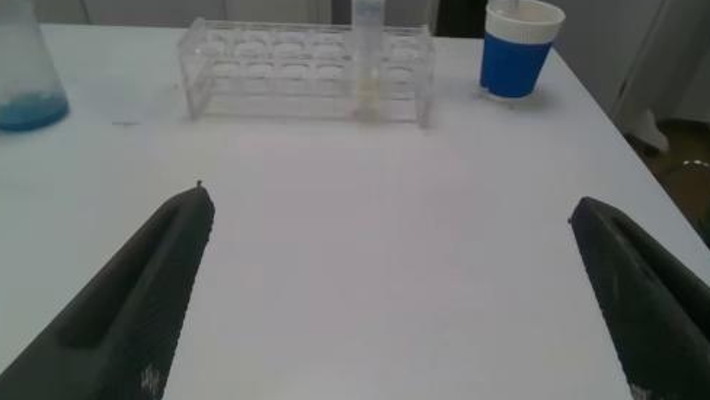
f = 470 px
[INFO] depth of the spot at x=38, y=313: 29.1 centimeters
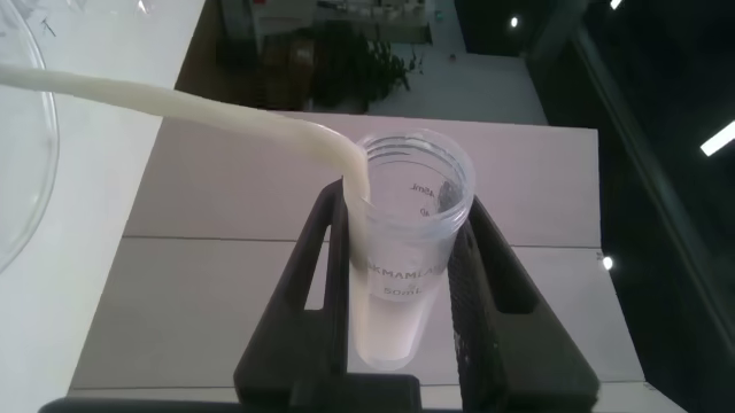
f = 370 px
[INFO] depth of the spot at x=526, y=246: 120.5 centimeters
